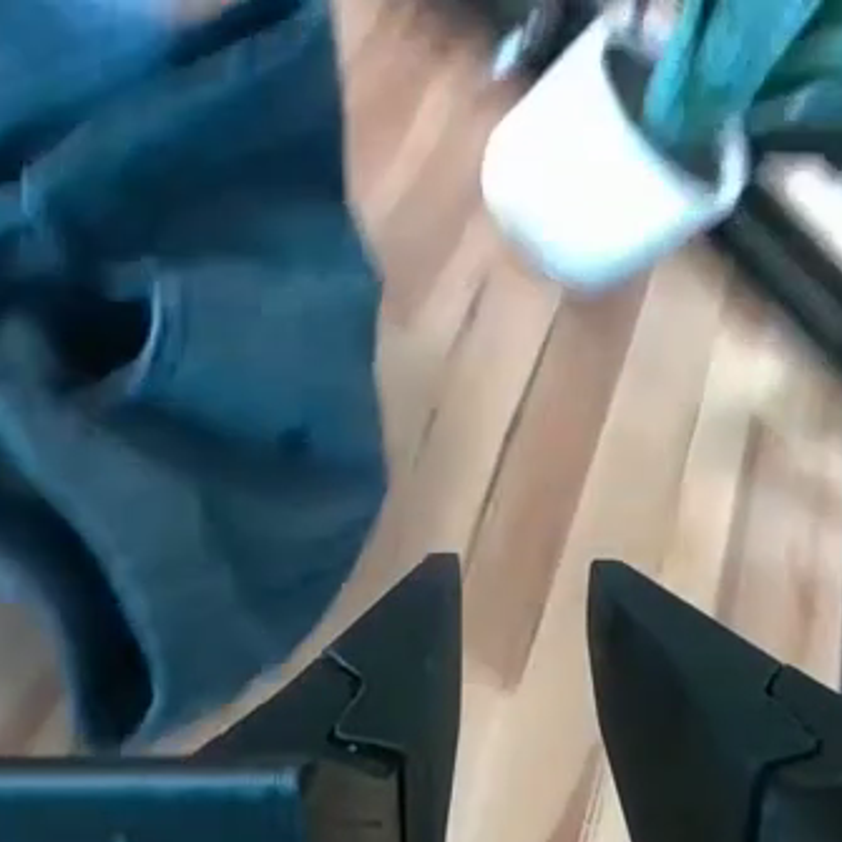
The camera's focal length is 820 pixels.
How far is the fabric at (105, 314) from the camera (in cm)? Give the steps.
Real span ≈ 16.4 cm
Opposite edges: (61, 74), (181, 722)
Span in pixels = √((181 - 61)² + (722 - 74)²) = 659 px
Depth = focal length · real span / span in pixels = 820 · 16.4 / 659 = 20.4 cm
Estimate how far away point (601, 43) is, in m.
0.337
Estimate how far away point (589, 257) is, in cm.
36.7
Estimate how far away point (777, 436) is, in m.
0.455
